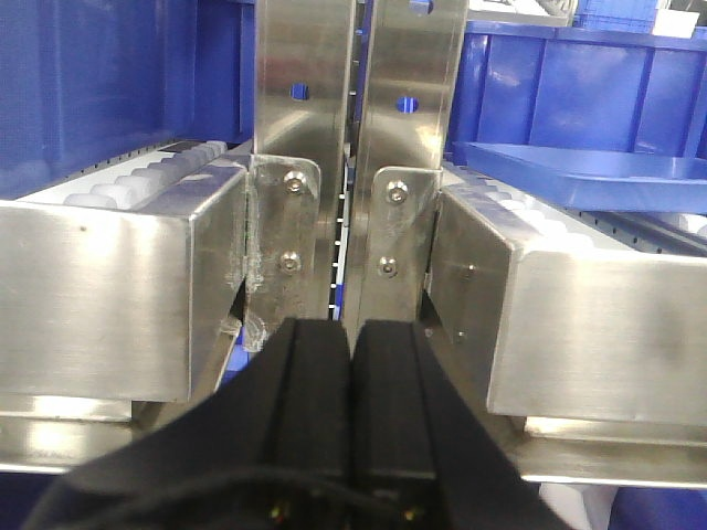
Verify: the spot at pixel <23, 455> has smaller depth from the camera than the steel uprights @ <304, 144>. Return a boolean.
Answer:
true
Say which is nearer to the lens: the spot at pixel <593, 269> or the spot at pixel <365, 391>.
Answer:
spot at pixel <365, 391>
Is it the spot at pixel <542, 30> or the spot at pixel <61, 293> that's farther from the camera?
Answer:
spot at pixel <542, 30>
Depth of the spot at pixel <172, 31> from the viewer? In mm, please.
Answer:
528
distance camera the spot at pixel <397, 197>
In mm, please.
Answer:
312
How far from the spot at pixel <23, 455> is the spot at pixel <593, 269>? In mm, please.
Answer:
243
